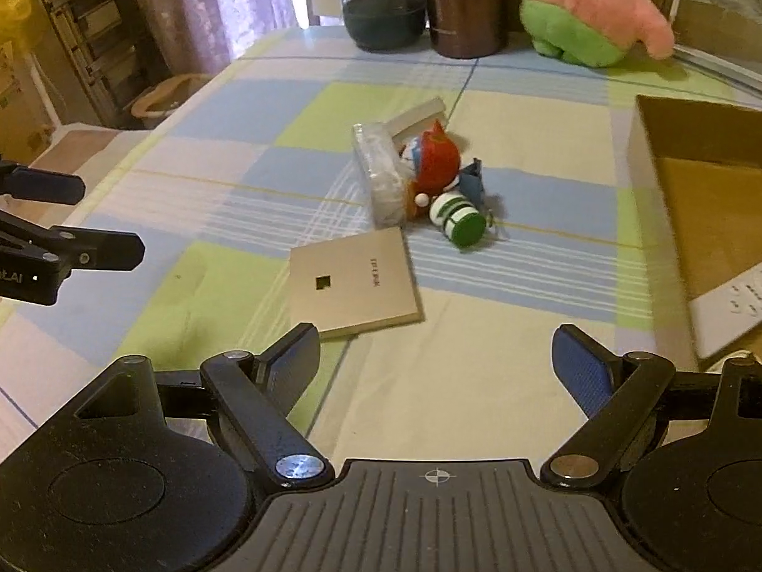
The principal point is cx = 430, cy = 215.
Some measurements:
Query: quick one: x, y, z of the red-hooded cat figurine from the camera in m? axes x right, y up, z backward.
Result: (-0.003, 0.042, -0.343)
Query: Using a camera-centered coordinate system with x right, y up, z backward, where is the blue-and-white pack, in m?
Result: (-0.040, 0.033, -0.345)
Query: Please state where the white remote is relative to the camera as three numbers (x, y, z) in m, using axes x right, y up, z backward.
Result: (0.212, -0.051, -0.266)
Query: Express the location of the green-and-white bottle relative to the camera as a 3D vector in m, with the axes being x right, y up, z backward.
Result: (0.015, 0.000, -0.336)
